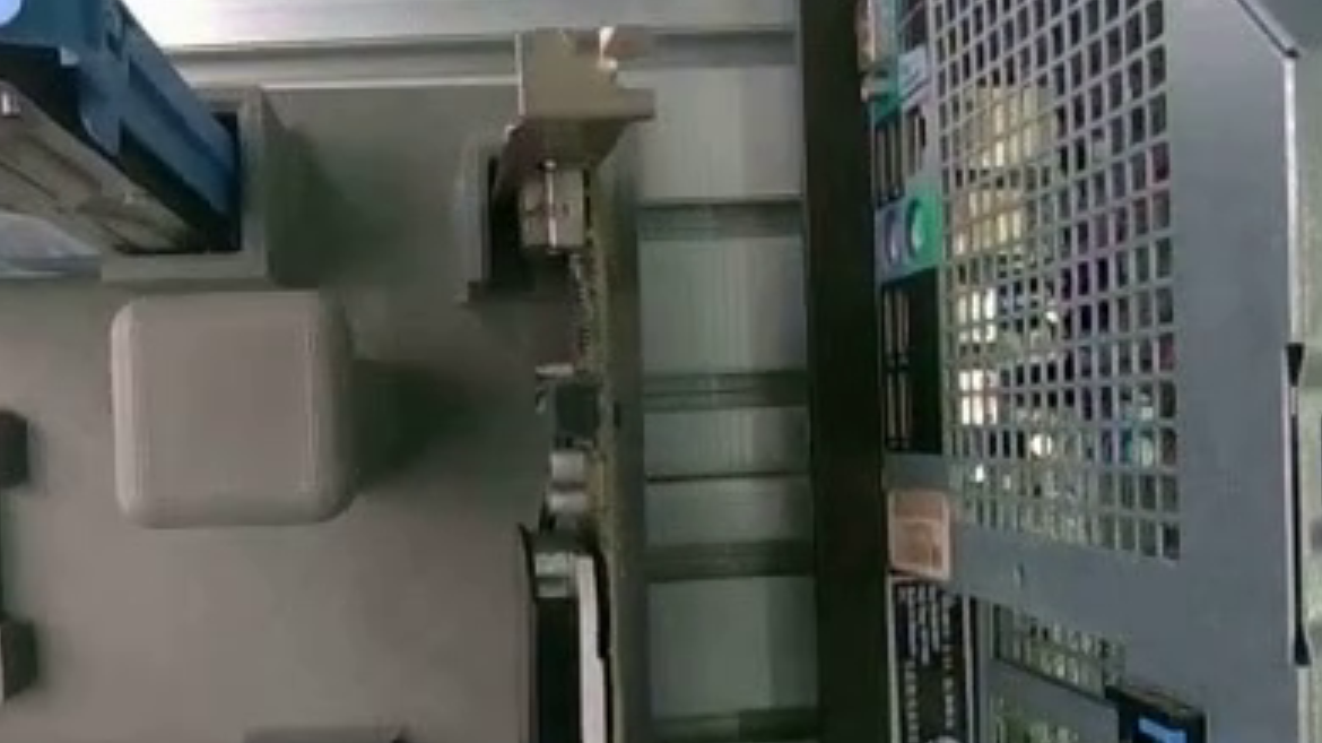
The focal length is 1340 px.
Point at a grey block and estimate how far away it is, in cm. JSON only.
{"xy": [232, 381], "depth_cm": 16.4}
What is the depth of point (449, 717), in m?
0.309
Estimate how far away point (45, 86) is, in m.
0.164
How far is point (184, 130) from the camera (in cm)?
22.7
